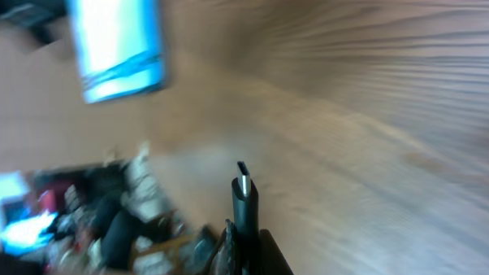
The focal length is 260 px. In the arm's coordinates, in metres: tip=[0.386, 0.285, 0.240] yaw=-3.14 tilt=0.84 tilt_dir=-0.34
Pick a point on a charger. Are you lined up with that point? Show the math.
Charger: pixel (246, 207)
Where the gripper would land if lowered vertically: (434, 151)
Offset right in the picture ≈ 0.005 m (measured parallel to the ground, though from here the point appears left of the landing spot)
Offset up in the picture ≈ 0.017 m (measured parallel to the ground, though from here the point appears below the landing spot)
Picture right, in the arm's axes = (cos(yaw), sin(yaw)) = (cos(-3.14), sin(-3.14)) = (-1.000, -0.002)
Picture up, in the arm's axes = (-sin(yaw), cos(yaw)) = (0.002, -1.000)
Move = offset right × picture right + offset up × picture up = 0.005 × (-1.000, -0.002) + 0.017 × (0.002, -1.000) = (-0.005, -0.017) m
Goal = tip + move = (0.386, 0.285) + (-0.005, -0.017) = (0.381, 0.268) m
Distance to move = √((-0.005)² + (-0.017)²) = 0.018 m
Lined up (within 0.02 m)? 0.018 < 0.02, so yes
